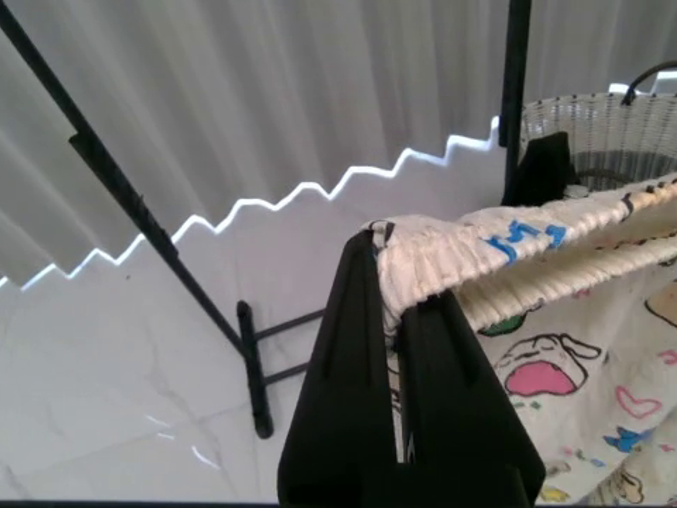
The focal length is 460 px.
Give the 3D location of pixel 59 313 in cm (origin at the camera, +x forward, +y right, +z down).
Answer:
(146.7, -90.2, 19.5)

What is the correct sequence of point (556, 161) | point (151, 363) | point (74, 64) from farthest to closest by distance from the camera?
point (151, 363) > point (74, 64) > point (556, 161)

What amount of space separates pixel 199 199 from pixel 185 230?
146mm

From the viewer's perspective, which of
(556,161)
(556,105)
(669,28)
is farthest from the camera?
(669,28)

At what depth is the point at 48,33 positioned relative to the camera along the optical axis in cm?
108.6

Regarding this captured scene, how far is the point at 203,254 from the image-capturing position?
1519 mm

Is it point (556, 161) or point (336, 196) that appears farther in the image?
point (336, 196)

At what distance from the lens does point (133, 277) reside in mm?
1509

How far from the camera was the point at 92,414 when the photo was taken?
4.023 feet

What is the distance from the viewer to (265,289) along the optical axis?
1387 millimetres

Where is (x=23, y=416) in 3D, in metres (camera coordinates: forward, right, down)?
(1.257, -0.878, 0.454)

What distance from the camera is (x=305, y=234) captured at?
149.8 centimetres

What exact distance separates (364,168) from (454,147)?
0.329 metres

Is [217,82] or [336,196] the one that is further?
[336,196]

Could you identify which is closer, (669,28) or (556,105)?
(556,105)

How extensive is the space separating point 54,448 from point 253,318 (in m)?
0.610

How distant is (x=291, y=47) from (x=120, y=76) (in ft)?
1.513

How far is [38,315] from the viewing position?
147.8 cm

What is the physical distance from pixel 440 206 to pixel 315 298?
50.5 centimetres

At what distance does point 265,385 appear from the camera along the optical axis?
1.175m

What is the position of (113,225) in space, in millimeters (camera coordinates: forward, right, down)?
(1515, -749, -96)

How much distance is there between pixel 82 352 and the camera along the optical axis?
136.0 cm

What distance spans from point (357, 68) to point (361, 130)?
21.5 centimetres
